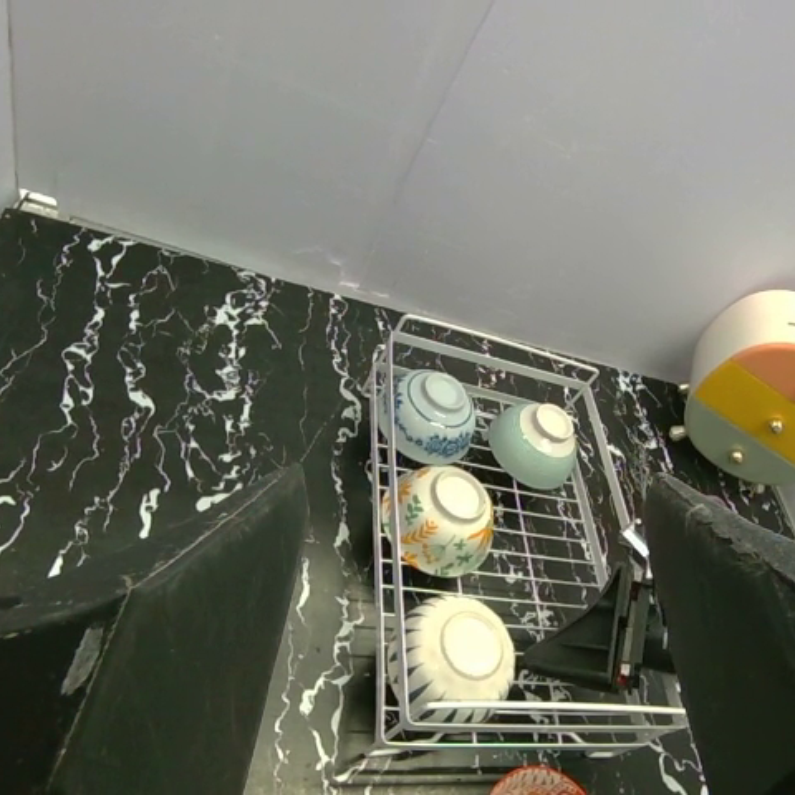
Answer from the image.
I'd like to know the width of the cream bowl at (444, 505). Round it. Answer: About 9 cm
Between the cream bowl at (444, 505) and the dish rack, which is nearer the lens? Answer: The cream bowl
